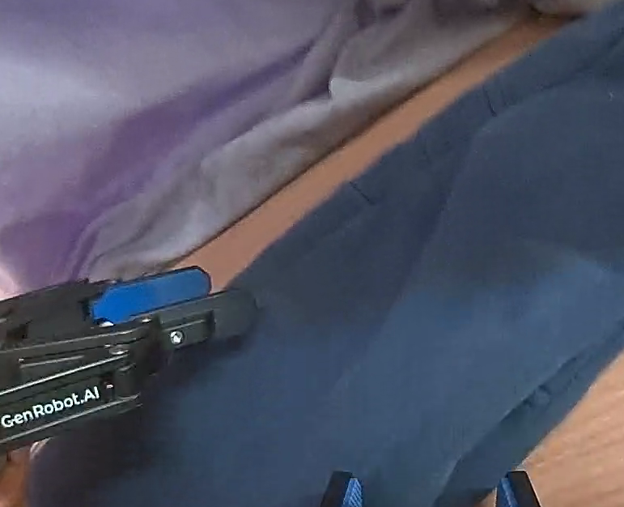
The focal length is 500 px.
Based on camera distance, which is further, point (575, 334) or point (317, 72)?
point (317, 72)

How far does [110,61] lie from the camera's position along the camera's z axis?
0.30 m

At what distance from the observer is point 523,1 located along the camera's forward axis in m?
0.25

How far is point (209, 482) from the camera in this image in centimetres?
17.4

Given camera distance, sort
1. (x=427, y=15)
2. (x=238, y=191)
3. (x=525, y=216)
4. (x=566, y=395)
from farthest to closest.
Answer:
1. (x=238, y=191)
2. (x=427, y=15)
3. (x=525, y=216)
4. (x=566, y=395)

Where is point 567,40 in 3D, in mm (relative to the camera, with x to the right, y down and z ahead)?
(99, -94, 176)

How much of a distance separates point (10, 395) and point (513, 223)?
6.46 inches

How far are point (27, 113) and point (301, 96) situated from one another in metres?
0.18

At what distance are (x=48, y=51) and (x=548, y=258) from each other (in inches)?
12.49

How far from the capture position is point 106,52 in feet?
0.97

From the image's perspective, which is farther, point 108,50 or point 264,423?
point 108,50

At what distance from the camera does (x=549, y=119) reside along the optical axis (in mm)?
165

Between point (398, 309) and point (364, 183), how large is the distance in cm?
6.8

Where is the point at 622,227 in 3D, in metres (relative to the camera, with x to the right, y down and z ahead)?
(0.090, -0.011, 0.127)

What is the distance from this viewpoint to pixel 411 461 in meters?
0.13

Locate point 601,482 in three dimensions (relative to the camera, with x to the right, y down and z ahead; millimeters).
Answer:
(70, 55, 99)

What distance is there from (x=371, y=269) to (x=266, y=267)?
0.180 feet

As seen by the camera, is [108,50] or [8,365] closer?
[8,365]

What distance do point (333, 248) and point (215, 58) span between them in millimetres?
193

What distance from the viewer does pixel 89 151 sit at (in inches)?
12.89

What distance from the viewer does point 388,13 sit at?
0.969 ft

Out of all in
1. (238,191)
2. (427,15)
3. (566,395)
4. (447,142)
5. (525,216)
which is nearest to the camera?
(566,395)

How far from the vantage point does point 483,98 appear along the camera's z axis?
0.20m
